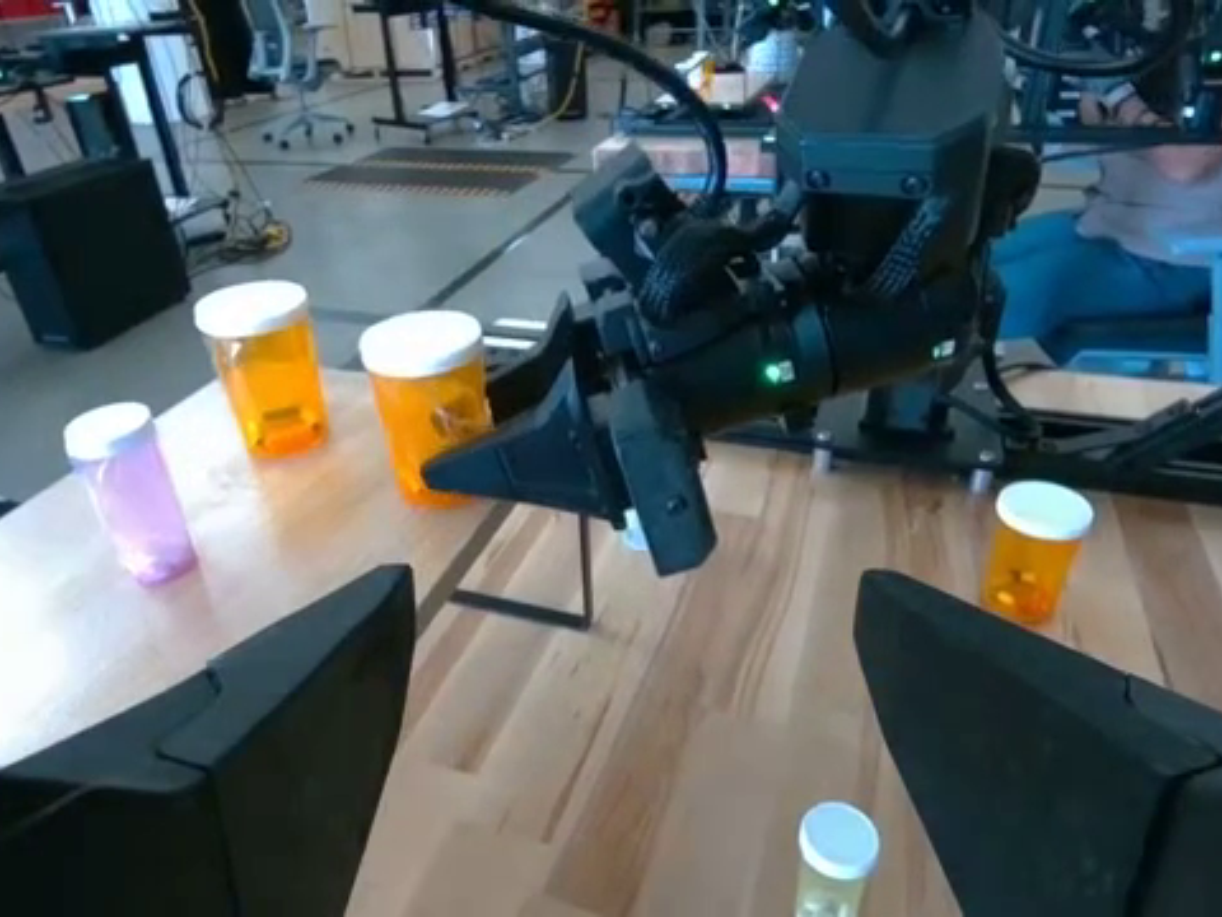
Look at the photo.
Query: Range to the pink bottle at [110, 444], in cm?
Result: approx. 26.9 cm
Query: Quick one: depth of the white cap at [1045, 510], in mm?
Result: approx. 434 mm
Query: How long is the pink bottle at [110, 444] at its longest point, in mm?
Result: approx. 64 mm
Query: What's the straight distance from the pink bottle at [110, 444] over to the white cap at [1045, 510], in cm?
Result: approx. 43.4 cm
